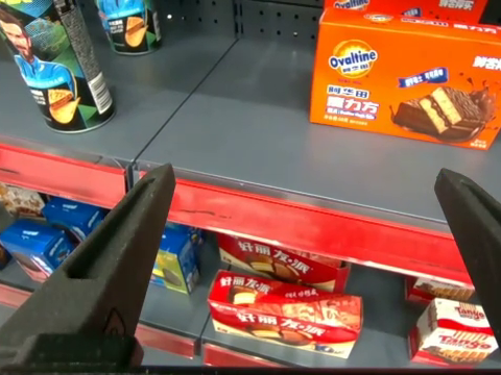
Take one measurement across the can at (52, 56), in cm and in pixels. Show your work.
Physical span ≈ 6.3 cm
Opposite edges: (21, 73), (89, 37)
Span in the image = √((89 − 21)² + (73 − 37)²) = 77 px
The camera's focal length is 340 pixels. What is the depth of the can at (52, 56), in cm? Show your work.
Distance = focal length × physical span ÷ span in the image = 340 × 6.3 ÷ 77 = 27.8 cm
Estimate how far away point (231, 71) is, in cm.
41.9
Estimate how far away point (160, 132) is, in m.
0.33
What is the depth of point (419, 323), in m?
0.55
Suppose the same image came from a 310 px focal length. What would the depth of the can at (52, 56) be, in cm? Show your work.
Distance = focal length × physical span ÷ span in the image = 310 × 6.3 ÷ 77 = 25.4 cm
